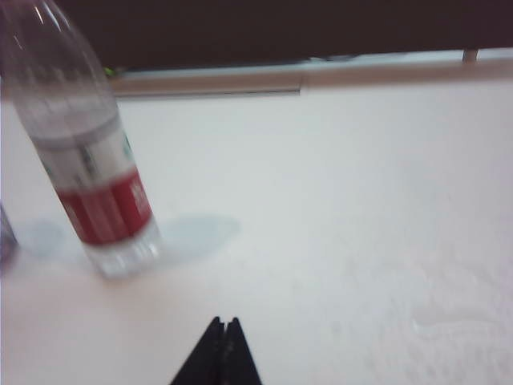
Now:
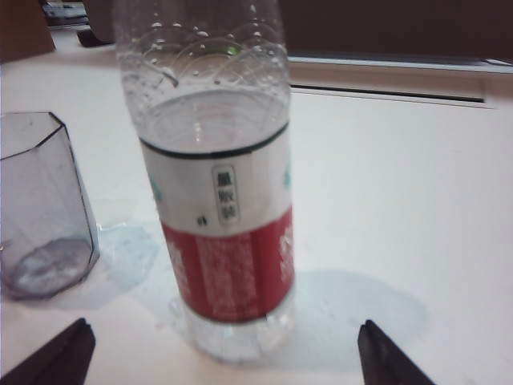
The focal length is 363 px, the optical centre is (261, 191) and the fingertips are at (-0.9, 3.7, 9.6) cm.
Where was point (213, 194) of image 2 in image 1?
[81, 163]
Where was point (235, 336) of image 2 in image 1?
[122, 259]
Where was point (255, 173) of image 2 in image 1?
[101, 146]
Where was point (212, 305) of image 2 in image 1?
[98, 233]
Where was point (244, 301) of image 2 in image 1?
[116, 226]
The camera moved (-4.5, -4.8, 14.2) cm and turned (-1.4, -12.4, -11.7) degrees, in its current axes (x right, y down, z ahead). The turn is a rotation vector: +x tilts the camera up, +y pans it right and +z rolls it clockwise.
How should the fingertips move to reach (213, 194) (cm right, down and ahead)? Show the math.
In image 1: (81, 163)
Lens distortion: small
Without the rotation = (81, 163) rotated by (1.4, 12.4, 11.7) degrees = (179, 131)
Disparity in y = 131 − 194 = -63 px
Pixels from centre = 131 − 191 = -60 px
Depth = (focal length × move down − pixels from centre × move ahead) ÷ disparity = (363 × (-4.8) − (-60) × 14.2) ÷ (-63) = (-1742.4 − (-852)) ÷ (-63) = -890.4 ÷ (-63) = 14.1 cm
Right of the camera = (x − centre x) × depth ÷ focal length = (213 − 261) × 14.1 ÷ 363 = -1.9 cm
Down from the camera = (y − centre y) × depth ÷ focal length = (194 − 191) × 14.1 ÷ 363 = 0.1 cm
Offset = (right, down, depth) − fingertips = (-1.9, 0.1, 14.1) − (-0.9, 3.7, 9.6) = (-1.0, -3.6, 4.5) cm
If I closed now, would that point be between the fingertips? no
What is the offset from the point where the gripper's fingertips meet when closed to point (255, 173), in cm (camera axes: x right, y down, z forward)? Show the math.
In image 1: (101, 146)
Lens distortion: small
Without the rotation = (101, 146) rotated by (1.4, 12.4, 11.7) degrees = (199, 118)
Disparity in x = 199 − 255 = -56 px
Pixels from centre = 199 − 261 = -62 px
Depth = (focal length × move right − pixels from centre × move ahead) ÷ disparity = (363 × (-4.5) − (-62) × 14.2) ÷ (-56) = (-1633.5 − (-880.4)) ÷ (-56) = -753.1 ÷ (-56) = 13.4 cm
Right of the camera = (x − centre x) × depth ÷ focal length = (255 − 261) × 13.4 ÷ 363 = -0.2 cm
Down from the camera = (y − centre y) × depth ÷ focal length = (173 − 191) × 13.4 ÷ 363 = -0.7 cm
Offset = (right, down, depth) − fingertips = (-0.2, -0.7, 13.4) − (-0.9, 3.7, 9.6) = (0.7, -4.4, 3.8) cm
If I closed now, would that point be between the fingertips? no
